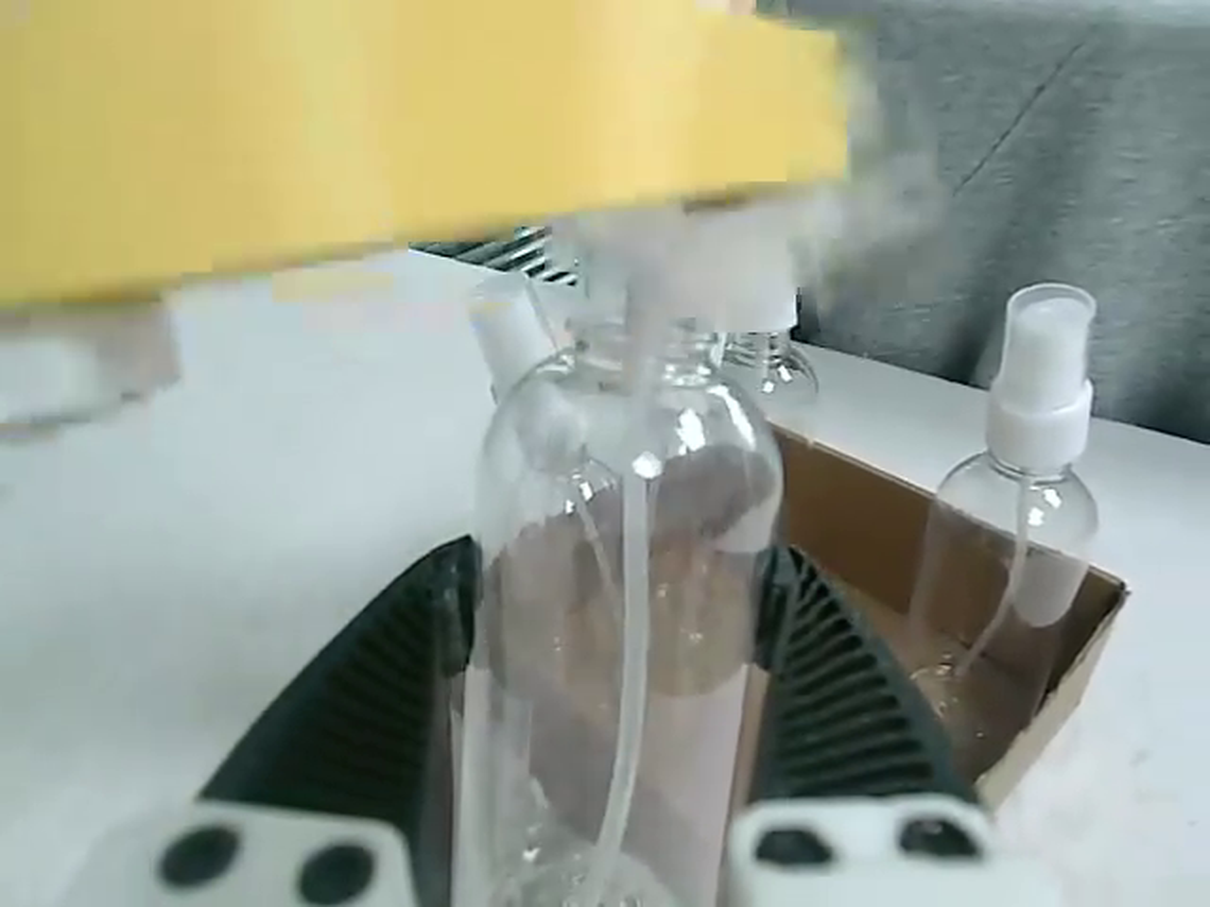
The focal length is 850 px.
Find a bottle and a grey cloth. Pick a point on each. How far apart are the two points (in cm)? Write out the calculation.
Bottle: at (628, 505), depth ≈ 11.6 cm
Grey cloth: at (1069, 118), depth ≈ 38.7 cm
Gap in the image plane ≈ 25.7 cm
Depth gap = 38.7 − 11.6 = 27.1 cm
Total distance = √(gap in the image plane² + depth gap²) = √(25.7² + 27.1²) = 37.3 cm
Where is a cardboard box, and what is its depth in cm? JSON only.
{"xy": [851, 514], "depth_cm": 32.6}
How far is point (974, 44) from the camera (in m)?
0.391
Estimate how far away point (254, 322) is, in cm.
55.9
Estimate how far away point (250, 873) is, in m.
0.066
